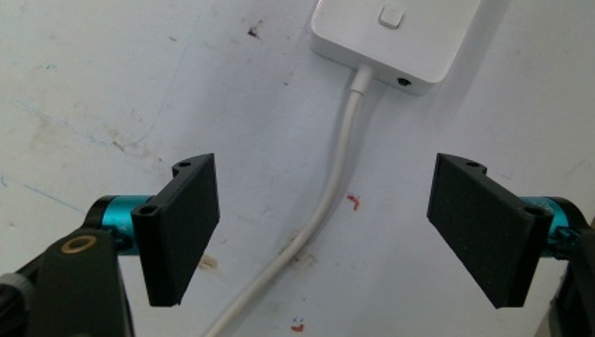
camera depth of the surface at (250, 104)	21 cm
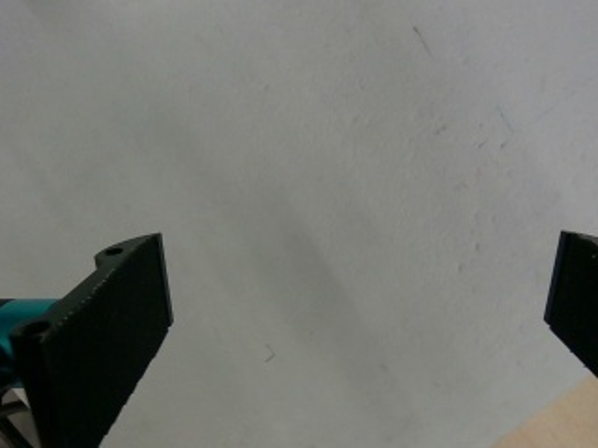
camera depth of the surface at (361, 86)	18 cm
